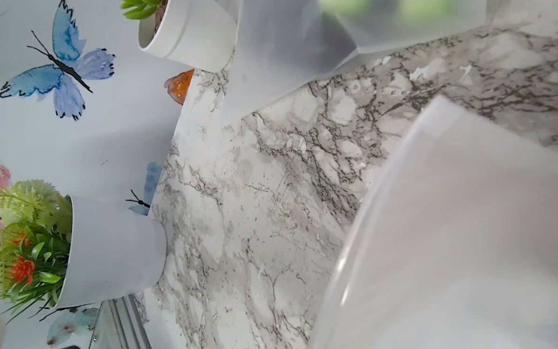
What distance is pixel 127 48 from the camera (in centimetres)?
46.8

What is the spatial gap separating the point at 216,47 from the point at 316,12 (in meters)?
0.179

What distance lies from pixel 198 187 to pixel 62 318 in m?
0.381

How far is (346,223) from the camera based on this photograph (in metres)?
0.226

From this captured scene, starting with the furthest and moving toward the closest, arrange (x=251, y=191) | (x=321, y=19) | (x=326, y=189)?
(x=251, y=191)
(x=326, y=189)
(x=321, y=19)

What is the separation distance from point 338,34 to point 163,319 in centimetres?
37.1

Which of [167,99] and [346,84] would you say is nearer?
[346,84]

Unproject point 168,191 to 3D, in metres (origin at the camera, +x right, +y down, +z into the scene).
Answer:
(-0.156, 0.025, 0.451)

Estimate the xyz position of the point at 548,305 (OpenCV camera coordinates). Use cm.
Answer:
(12.4, 5.6, 13.9)

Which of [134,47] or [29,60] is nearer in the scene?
[29,60]

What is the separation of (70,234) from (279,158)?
260 millimetres

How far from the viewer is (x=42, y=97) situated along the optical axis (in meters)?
0.432

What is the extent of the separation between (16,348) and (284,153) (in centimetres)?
57.1

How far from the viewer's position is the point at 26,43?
408mm

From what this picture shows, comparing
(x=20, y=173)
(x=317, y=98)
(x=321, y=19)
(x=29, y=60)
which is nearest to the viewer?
(x=321, y=19)

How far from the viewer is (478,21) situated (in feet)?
0.557

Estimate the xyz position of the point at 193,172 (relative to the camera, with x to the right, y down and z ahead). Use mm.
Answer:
(-109, -1, 409)

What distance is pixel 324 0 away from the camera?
220 millimetres

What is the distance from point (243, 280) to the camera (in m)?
0.297

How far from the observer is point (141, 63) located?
48.3 centimetres

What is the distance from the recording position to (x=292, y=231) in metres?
0.263

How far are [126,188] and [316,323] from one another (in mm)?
426

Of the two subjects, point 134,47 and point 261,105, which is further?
point 134,47
